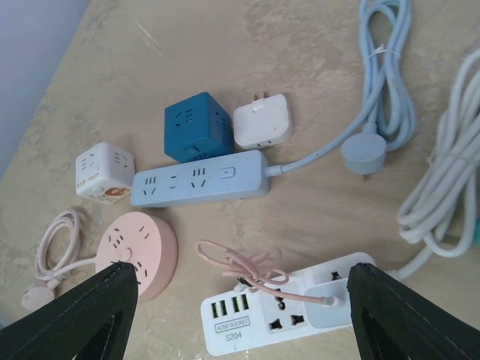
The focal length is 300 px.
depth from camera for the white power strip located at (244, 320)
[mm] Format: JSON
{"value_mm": 250}
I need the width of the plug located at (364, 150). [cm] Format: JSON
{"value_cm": 3.7}
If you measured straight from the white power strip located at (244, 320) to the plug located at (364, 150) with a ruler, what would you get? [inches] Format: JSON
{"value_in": 7.0}
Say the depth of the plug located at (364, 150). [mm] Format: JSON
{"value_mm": 246}
